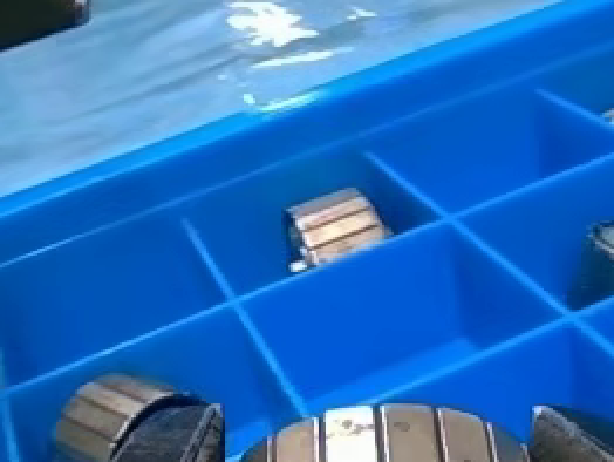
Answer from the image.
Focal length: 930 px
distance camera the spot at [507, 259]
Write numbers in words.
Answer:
twenty-two centimetres
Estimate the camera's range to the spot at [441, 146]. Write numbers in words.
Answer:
twenty-six centimetres
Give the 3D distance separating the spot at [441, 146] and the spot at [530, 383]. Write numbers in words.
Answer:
ten centimetres
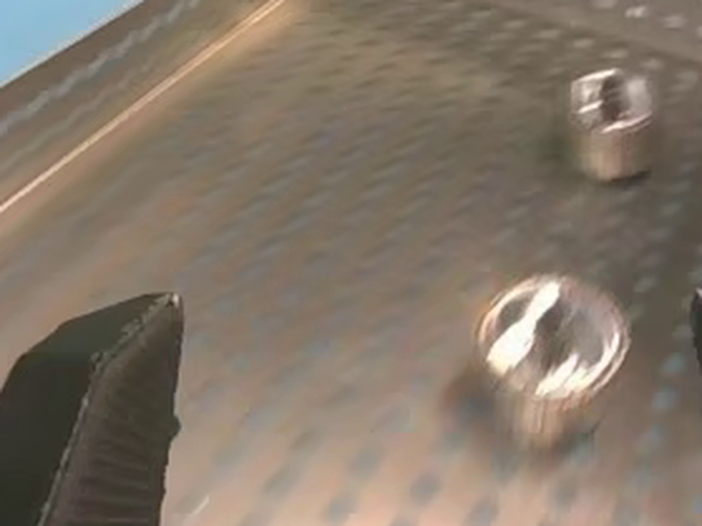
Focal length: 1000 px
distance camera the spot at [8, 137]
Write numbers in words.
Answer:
twenty-nine centimetres
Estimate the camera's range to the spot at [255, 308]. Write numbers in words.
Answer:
twenty-seven centimetres
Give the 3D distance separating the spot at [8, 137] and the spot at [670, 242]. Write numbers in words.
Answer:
twenty centimetres
